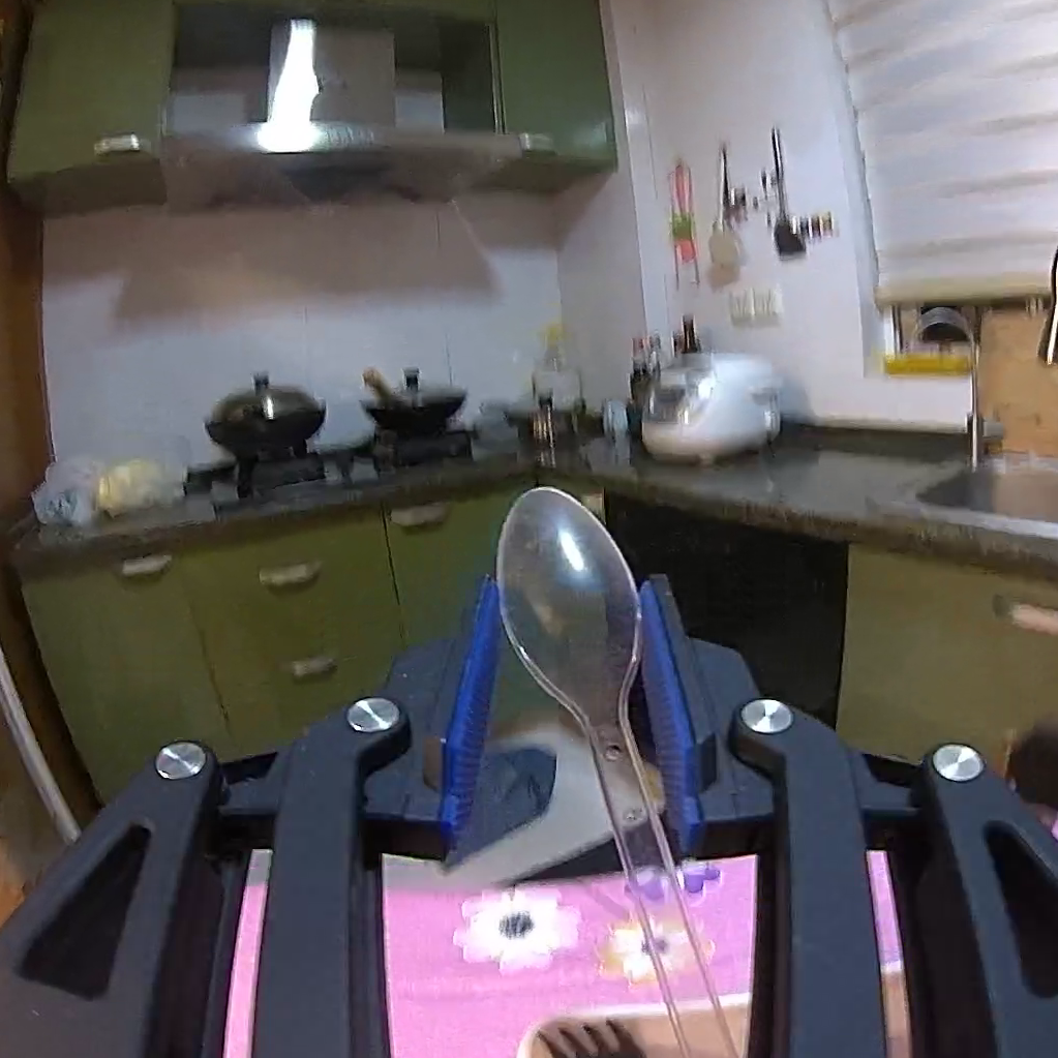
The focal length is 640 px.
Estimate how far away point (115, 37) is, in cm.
104.6
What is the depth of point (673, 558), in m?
1.178
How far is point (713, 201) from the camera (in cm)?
168.0
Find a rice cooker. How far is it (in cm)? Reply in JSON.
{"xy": [707, 407], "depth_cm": 129.6}
